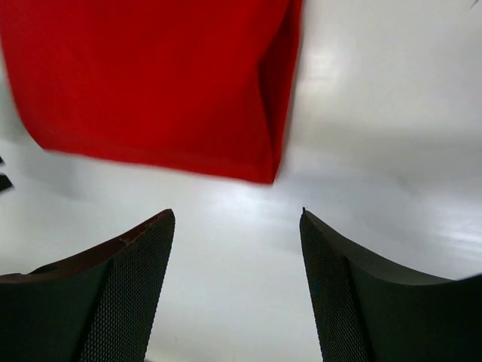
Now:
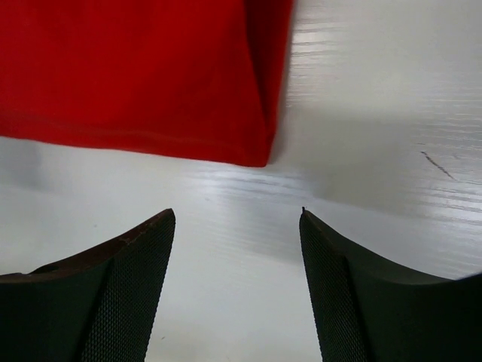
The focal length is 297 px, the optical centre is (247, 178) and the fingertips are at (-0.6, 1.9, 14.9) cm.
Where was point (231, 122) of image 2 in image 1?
[245, 150]
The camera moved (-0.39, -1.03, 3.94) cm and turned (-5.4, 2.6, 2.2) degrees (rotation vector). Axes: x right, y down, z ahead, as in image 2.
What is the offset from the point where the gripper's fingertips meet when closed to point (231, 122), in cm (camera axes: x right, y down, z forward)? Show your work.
Same point in image 1: (245, 150)
Lens distortion: small
With the camera's turn undone = (245, 150) rotated by (5.4, -2.6, -2.2) degrees = (230, 122)
Shift in x = 230 - 231 = -1 px, too small to triangulate
Estimated depth ~ 15.1 cm
Right of the camera = (x - centre x) * depth / focal length = (231 - 247) * 15.1 / 297 = -0.8 cm
Down from the camera = (y - centre y) * depth / focal length = (122 - 178) * 15.1 / 297 = -2.8 cm
From the fingertips = (right, down, depth) - fingertips = (-0.8, -2.8, 15.1) - (-0.6, 1.9, 14.9) = (-0.2, -4.7, 0.2) cm
Between the fingers? no
